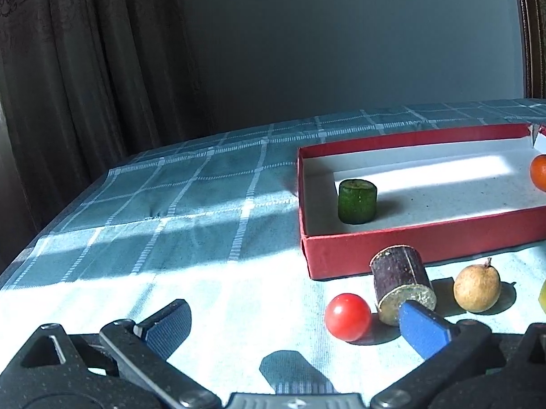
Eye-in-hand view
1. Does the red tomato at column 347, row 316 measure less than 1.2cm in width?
No.
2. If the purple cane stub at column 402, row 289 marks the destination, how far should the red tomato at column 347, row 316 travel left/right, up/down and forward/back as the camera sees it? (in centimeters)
right by 2.8; up by 1.4; back by 0.2
